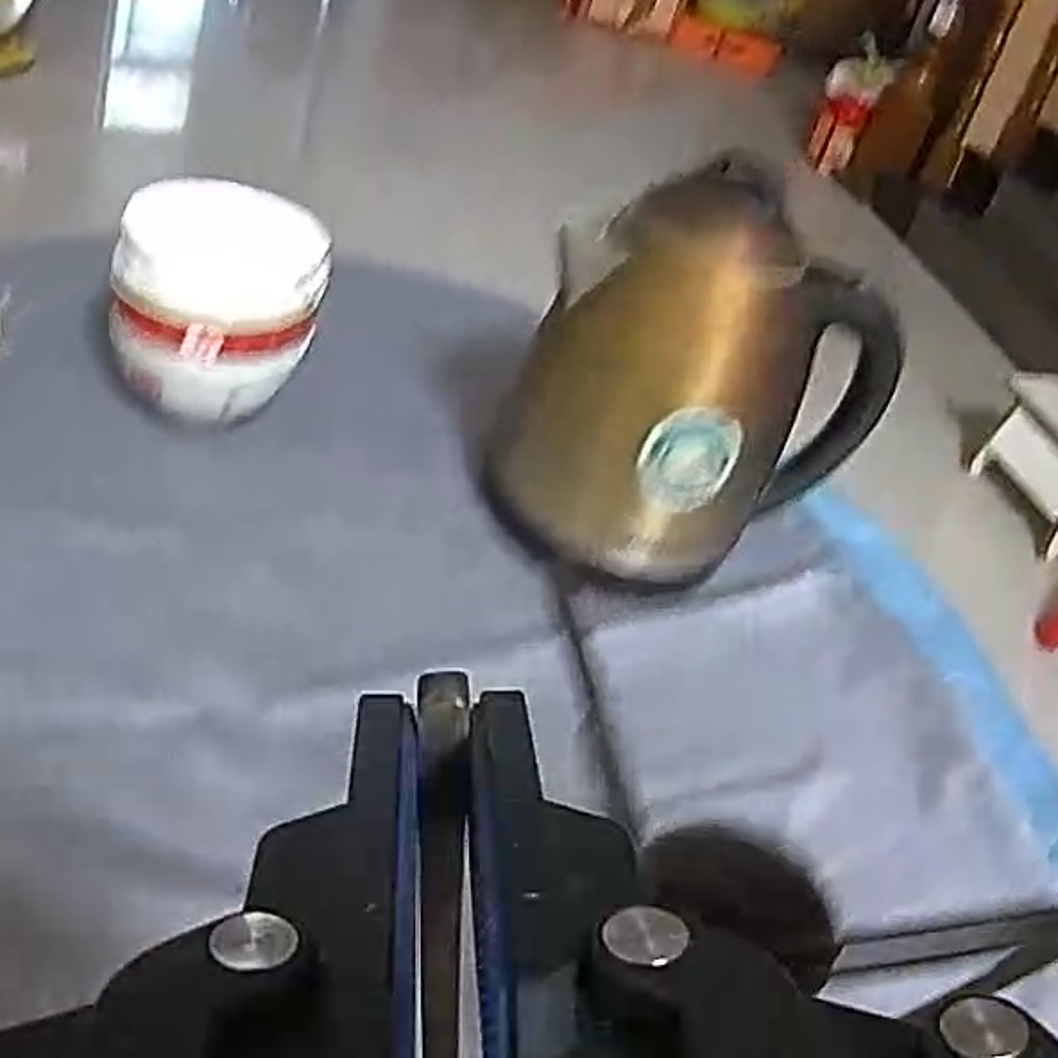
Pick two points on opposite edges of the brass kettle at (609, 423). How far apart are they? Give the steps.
Physical span: about 21.8 cm
Edge pixels: (500, 515), (810, 256)
Span in the image = sqrt((810 - 500)^2 + (515 - 256)^2) = 404 px
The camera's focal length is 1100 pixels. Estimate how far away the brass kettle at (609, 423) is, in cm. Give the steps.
Distance = focal length * physical span / span in the image = 1100 * 21.8 / 404 = 59.4 cm
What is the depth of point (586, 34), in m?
3.86
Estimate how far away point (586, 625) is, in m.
0.58
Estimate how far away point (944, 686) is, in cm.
57.4
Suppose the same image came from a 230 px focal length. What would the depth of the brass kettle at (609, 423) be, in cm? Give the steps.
Distance = focal length * physical span / span in the image = 230 * 21.8 / 404 = 12.4 cm
